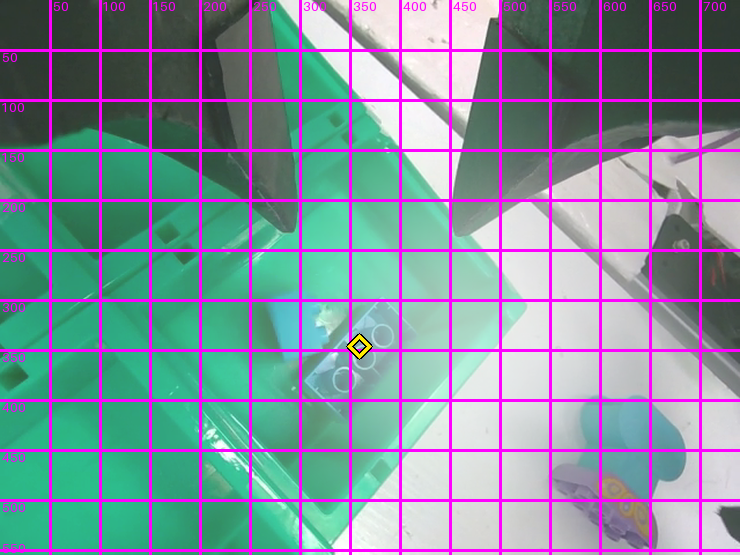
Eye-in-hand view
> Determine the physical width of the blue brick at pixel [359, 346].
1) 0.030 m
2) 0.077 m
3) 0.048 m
1
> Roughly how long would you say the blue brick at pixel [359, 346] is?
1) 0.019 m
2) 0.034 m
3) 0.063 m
3
